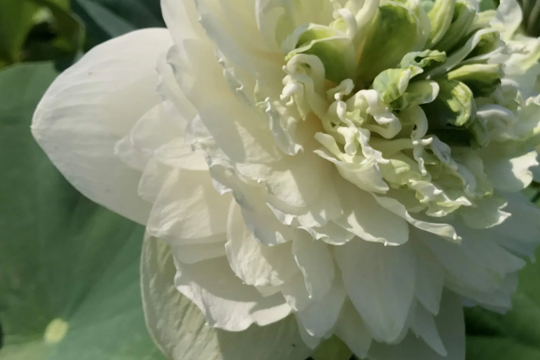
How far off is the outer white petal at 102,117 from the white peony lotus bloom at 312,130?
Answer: The vector from the white peony lotus bloom at 312,130 to the outer white petal at 102,117 has a length of 7.4 centimetres.
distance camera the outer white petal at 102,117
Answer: The camera depth at the outer white petal at 102,117 is 34.2 centimetres.
